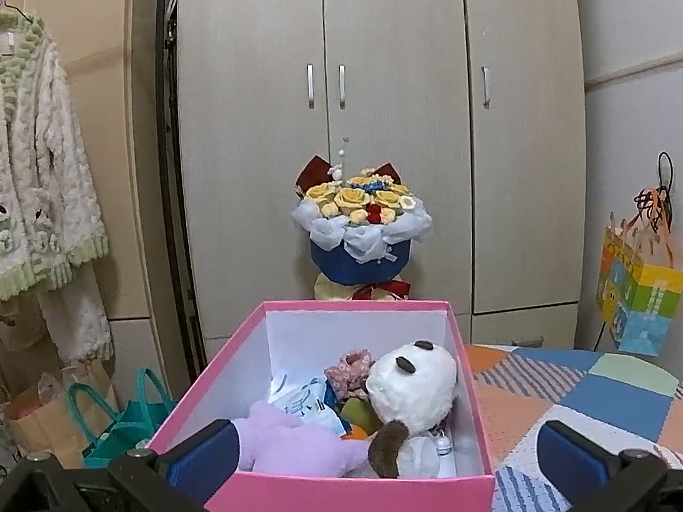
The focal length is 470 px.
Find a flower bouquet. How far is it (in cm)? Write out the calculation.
Pixel: (362, 221)
Edges: (293, 217), (428, 230)
Size in the image = √((428 - 293)² + (230 - 217)²) = 136 px
True size ≈ 25.5 cm
Depth = focal length × true size / size in the image = 470 × 25.5 / 136 = 88.1 cm
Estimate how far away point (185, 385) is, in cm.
132.6
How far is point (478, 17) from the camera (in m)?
0.968
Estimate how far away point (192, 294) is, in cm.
112.5
